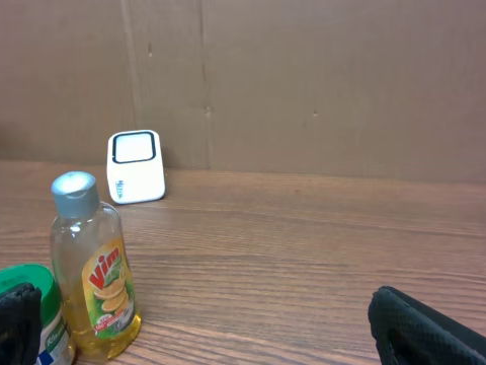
Which way to the label at column 107, row 283 from the tool tip, left or right? Answer: left
Could you estimate how far the yellow bottle at column 91, row 270 is from the fingertips of the gripper? A rough figure will do. Write numbers in words. Answer: eighteen centimetres
Give me the range from the camera to the label at column 107, row 283. A rough figure will do. Write numbers in words. Answer: twenty-six centimetres
